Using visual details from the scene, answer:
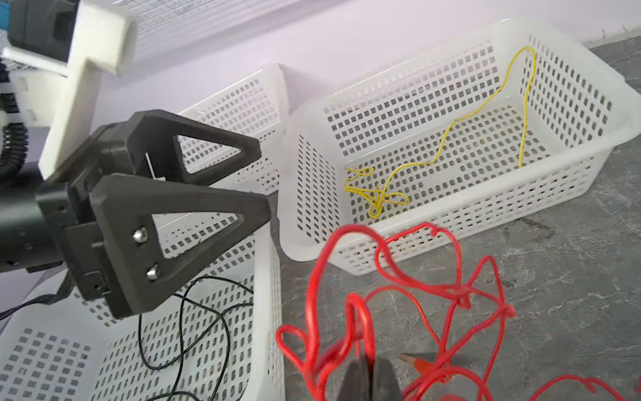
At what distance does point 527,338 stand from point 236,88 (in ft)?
1.998

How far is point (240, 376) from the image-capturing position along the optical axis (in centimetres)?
41.3

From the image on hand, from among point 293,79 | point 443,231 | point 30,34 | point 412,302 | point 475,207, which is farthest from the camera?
point 293,79

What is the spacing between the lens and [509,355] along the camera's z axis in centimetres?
30.2

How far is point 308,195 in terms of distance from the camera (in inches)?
17.21

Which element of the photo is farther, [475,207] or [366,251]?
[366,251]

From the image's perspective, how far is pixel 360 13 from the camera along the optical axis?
57.4 cm

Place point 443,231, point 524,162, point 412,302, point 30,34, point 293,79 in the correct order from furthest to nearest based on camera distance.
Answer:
point 293,79 > point 524,162 > point 412,302 > point 443,231 > point 30,34

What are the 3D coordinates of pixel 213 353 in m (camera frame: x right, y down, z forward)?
(-0.120, 0.165, 0.453)

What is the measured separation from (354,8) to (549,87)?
0.329 metres

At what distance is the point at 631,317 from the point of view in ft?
0.893

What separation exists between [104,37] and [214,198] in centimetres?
9.0

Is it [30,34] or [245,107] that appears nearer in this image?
[30,34]

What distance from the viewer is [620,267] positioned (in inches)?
11.67

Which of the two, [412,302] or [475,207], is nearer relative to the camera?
[475,207]

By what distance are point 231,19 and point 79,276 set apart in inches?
21.61

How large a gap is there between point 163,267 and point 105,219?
0.039m

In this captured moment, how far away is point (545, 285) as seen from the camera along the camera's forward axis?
1.047ft

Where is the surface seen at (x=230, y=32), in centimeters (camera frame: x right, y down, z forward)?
(-15.6, -28.4, 65.6)

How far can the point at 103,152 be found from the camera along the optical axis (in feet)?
0.734

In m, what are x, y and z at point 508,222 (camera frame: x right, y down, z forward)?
(0.202, 0.021, 0.365)

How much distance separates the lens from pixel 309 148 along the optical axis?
503mm

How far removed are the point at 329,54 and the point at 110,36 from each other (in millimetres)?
496
